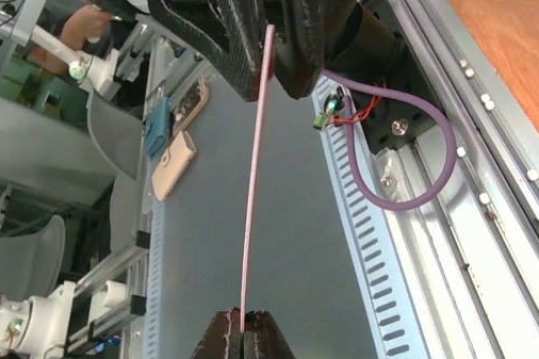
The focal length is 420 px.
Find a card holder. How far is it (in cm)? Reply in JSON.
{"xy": [180, 151], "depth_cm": 69.4}
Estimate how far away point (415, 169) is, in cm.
34.7
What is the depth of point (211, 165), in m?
0.63
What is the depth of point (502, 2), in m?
0.34
